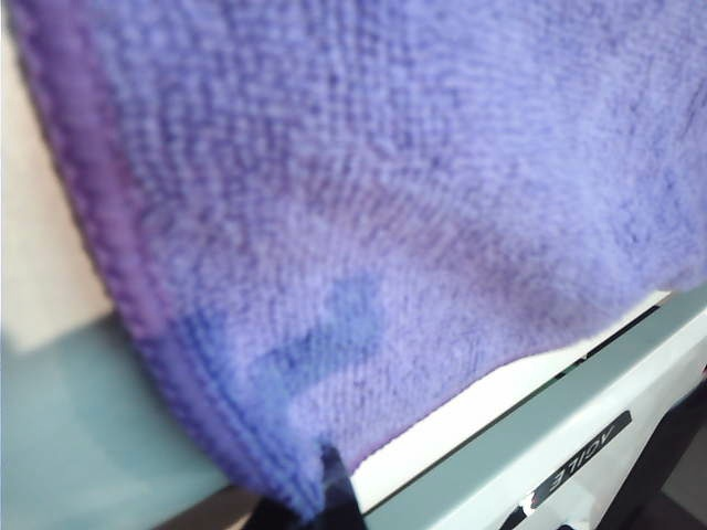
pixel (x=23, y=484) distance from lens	0.068 m.
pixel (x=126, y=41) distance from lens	0.048 m.
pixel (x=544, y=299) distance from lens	0.121 m.
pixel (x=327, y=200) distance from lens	0.070 m.
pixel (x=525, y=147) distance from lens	0.090 m.
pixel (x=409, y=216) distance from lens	0.080 m.
